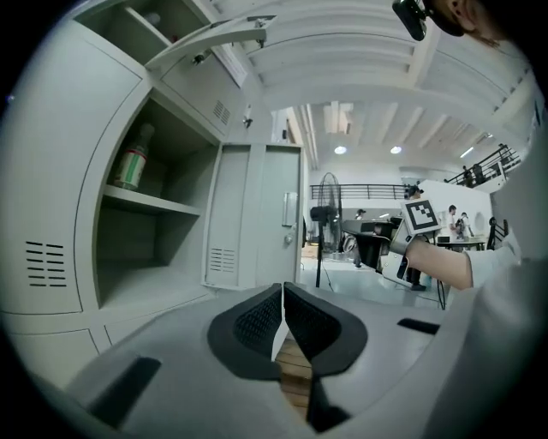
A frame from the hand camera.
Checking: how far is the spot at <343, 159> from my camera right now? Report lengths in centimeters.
That's 577 cm.
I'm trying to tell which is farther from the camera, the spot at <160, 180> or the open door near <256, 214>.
I'd go with the spot at <160, 180>.
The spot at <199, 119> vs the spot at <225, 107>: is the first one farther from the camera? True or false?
false
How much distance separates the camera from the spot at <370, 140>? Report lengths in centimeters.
I'd estimate 441 cm.
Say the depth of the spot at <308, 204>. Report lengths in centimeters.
Maybe 642 cm.
